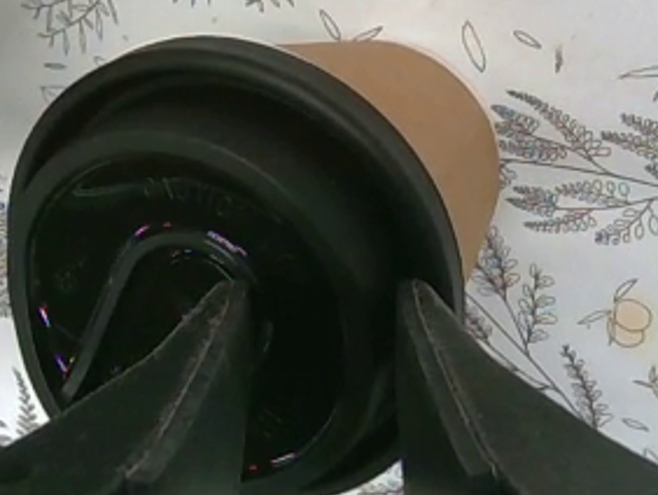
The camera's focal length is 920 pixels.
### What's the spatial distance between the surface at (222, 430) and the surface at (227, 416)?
The distance separating the surface at (222, 430) and the surface at (227, 416) is roughly 0.2 in.

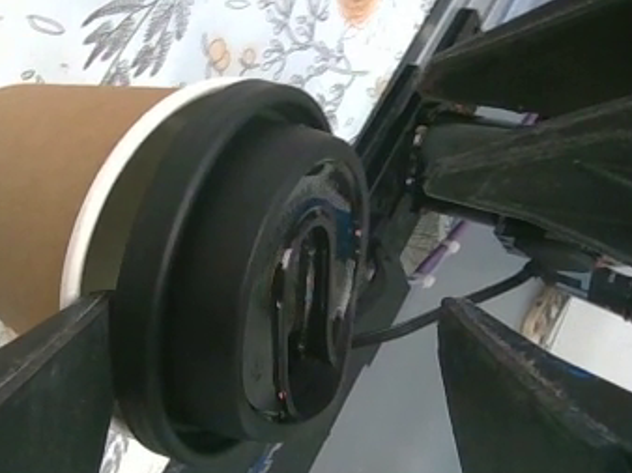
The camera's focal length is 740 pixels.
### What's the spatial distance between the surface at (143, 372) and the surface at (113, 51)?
The distance separating the surface at (143, 372) and the surface at (113, 51) is roughly 5.7 in.

